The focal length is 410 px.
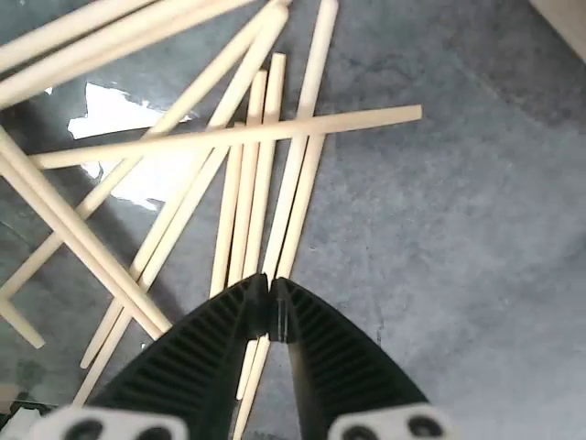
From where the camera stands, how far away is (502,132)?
0.504 ft

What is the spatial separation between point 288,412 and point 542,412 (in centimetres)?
14.8

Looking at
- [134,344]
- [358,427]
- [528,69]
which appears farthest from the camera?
[134,344]

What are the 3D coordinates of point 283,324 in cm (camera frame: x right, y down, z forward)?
(-0.5, 3.0, 11.7)

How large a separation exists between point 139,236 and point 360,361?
0.382ft

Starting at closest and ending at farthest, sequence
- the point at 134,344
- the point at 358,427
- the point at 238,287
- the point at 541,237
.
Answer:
1. the point at 358,427
2. the point at 238,287
3. the point at 541,237
4. the point at 134,344

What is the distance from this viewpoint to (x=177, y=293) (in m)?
0.189

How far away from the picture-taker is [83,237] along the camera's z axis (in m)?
0.162

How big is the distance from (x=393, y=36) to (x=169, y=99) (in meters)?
0.079

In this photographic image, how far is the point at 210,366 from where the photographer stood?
9.1 cm

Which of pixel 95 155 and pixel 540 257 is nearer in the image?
pixel 95 155

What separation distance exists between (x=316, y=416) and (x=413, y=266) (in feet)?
0.377

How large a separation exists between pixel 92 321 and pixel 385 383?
16.0 centimetres

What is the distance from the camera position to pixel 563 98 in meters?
0.148

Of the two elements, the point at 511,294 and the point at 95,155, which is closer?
the point at 95,155

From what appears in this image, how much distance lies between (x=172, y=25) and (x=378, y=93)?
0.235ft

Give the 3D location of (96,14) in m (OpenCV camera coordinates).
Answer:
(-0.065, -0.065, 0.130)

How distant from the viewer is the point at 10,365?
21.0cm

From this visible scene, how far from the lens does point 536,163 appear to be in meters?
0.160

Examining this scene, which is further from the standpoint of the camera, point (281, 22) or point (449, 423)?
point (281, 22)

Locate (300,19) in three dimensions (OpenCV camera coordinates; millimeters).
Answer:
(0, -65, 133)

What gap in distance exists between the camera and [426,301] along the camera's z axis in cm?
19.5

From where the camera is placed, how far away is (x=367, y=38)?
0.137m
